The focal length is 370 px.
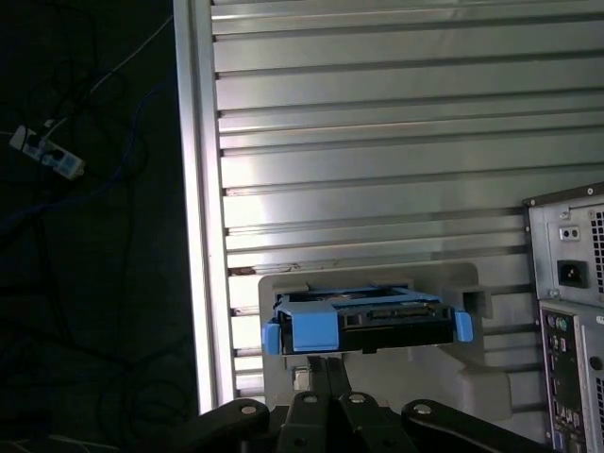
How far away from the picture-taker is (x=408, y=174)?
37.9cm

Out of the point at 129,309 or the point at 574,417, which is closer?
the point at 574,417

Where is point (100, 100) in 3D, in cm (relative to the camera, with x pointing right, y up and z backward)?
(-65.4, 42.5, -120.0)

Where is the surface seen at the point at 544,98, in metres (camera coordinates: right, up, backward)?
(0.253, 0.139, -0.386)

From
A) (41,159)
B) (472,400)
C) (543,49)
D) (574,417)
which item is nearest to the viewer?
(472,400)

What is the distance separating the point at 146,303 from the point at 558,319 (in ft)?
3.67

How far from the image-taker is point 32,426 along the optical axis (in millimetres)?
1154

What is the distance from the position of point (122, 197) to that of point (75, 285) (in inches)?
12.28

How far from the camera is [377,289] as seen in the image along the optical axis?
0.33m

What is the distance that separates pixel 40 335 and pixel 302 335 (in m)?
1.26

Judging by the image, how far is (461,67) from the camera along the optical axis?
0.39 m

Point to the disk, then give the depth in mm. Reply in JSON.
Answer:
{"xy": [378, 316], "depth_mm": 217}

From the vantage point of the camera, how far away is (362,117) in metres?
0.38

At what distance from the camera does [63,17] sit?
1.20 metres

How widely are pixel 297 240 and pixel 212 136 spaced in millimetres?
134

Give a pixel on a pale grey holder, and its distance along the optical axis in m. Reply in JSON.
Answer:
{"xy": [368, 277], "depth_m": 0.369}

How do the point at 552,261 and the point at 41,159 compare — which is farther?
the point at 41,159

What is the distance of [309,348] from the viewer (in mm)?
211

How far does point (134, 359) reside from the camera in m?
1.17
